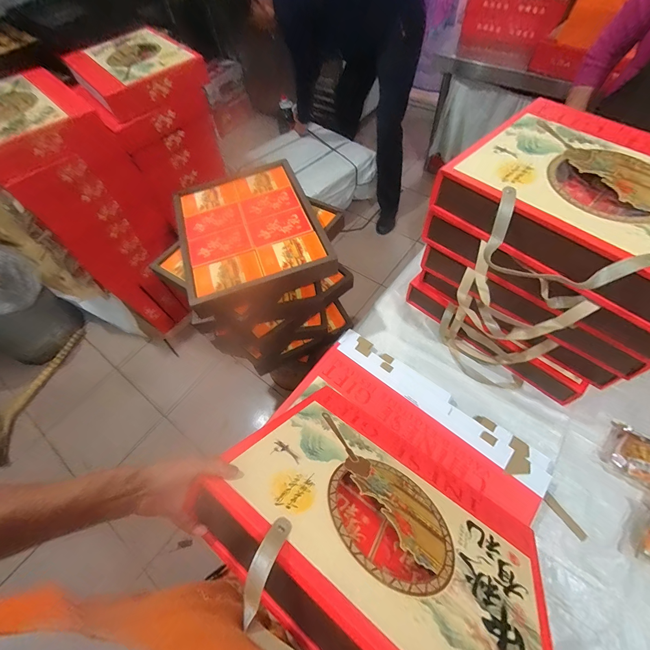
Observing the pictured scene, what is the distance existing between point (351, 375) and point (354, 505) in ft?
1.12

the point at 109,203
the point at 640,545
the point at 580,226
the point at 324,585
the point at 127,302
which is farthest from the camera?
the point at 127,302

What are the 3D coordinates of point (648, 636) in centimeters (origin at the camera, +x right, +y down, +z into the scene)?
(56.4, 54.2, 54.6)

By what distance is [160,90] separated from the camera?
43.54 inches

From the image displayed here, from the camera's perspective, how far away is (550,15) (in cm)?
164.5

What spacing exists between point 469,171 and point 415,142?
203.5 centimetres

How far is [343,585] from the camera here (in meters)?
0.35

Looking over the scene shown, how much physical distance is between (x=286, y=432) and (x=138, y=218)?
46.61 inches

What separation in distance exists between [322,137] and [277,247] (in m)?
1.72

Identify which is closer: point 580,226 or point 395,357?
point 580,226

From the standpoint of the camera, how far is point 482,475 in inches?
25.63

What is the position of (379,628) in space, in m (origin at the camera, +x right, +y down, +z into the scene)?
(0.057, 0.316, 0.326)

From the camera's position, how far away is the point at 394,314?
2.944 ft

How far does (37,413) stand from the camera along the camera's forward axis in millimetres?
1622

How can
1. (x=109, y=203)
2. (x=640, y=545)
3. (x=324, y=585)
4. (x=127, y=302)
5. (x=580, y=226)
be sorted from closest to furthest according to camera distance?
1. (x=324, y=585)
2. (x=580, y=226)
3. (x=640, y=545)
4. (x=109, y=203)
5. (x=127, y=302)

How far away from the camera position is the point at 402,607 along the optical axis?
34.8 centimetres

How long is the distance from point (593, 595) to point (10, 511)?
89.0 cm

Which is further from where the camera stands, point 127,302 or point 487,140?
point 127,302

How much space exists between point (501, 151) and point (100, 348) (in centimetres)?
200.9

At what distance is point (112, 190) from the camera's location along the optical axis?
3.791 ft

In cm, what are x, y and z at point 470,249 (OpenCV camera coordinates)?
(30.1, -15.6, 64.7)

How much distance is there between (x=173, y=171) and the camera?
1294 millimetres

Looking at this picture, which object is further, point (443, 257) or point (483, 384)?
point (483, 384)
